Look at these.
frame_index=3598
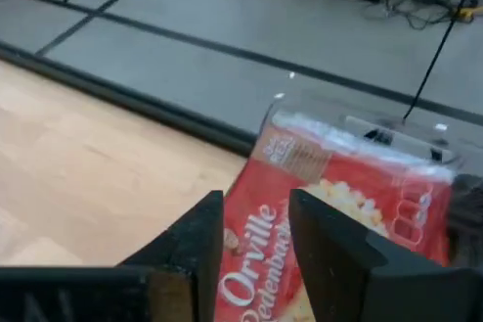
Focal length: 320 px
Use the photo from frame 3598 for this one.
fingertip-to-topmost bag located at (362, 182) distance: 92 millimeters
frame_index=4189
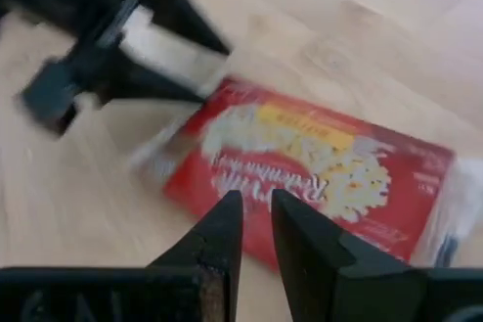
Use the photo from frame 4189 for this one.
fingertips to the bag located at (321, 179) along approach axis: 57 millimeters
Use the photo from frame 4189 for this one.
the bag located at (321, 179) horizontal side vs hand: Right
